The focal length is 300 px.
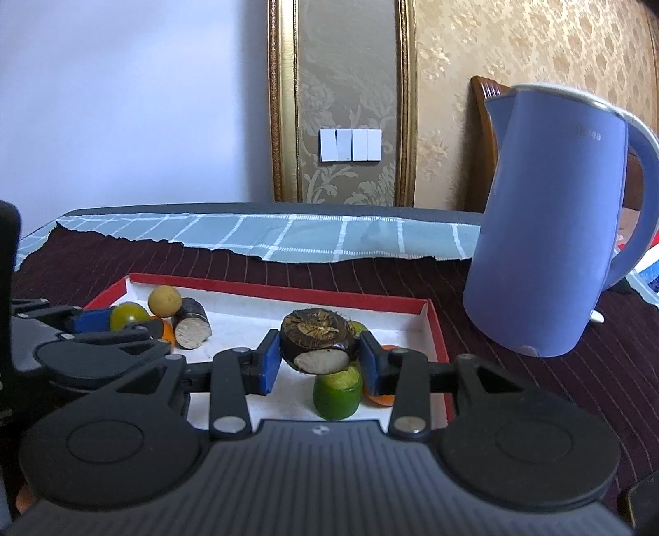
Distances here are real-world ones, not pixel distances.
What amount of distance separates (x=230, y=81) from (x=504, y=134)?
79.6cm

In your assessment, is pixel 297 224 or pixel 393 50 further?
pixel 393 50

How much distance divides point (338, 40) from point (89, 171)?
88.5 centimetres

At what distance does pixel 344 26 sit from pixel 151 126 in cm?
63.8

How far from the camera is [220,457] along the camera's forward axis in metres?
0.046

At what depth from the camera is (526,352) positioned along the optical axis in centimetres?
22.5

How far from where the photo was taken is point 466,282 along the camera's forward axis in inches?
12.10

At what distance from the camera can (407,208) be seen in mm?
571

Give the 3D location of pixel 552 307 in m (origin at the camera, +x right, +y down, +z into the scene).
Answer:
(0.199, 0.039, 0.205)

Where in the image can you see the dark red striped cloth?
[517, 368]

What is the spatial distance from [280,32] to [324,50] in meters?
0.128

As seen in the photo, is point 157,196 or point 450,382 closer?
point 450,382

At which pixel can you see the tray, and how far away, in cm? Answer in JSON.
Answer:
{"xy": [432, 325], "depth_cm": 23.5}

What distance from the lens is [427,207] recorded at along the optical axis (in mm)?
976

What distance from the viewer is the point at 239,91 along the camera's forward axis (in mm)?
774

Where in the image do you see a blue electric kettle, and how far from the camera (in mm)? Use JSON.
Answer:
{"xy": [552, 222], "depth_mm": 189}

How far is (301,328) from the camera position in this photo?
0.135 metres

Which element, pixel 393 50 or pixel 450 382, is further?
pixel 393 50

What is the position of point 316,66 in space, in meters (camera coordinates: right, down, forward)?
(-0.009, -0.518, 0.700)

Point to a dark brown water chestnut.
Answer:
(319, 339)

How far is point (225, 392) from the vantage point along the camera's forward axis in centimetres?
7.1
